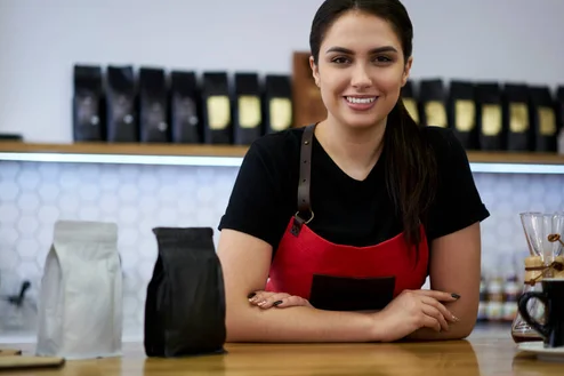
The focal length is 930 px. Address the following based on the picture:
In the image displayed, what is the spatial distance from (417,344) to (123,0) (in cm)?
220

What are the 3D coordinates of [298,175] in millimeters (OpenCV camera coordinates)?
(32, -24, 1807)

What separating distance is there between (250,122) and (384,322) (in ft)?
5.51

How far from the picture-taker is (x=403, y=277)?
5.87ft

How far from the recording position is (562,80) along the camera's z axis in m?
3.58

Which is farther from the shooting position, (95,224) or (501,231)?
(501,231)

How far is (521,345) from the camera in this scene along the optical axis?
3.85 ft

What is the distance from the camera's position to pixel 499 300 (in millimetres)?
3326

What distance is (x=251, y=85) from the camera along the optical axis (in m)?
3.22

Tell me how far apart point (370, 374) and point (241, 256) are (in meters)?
0.74

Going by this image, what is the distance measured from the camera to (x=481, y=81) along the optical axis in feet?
11.4

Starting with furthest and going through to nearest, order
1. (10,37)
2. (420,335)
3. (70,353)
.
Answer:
1. (10,37)
2. (420,335)
3. (70,353)

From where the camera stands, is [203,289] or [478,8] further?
[478,8]

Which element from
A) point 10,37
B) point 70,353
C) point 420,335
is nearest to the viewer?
point 70,353

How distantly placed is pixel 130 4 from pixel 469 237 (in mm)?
1883

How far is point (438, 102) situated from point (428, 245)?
1603mm

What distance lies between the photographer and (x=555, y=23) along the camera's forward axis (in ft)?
11.8

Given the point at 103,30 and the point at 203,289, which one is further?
the point at 103,30

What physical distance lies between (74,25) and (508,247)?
1793 mm

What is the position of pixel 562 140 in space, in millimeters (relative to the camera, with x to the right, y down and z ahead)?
(1020, -175, 3376)

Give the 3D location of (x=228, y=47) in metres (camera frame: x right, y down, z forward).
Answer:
(-0.19, -0.50, 3.33)

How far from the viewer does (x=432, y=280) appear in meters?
1.83

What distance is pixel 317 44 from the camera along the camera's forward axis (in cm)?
181
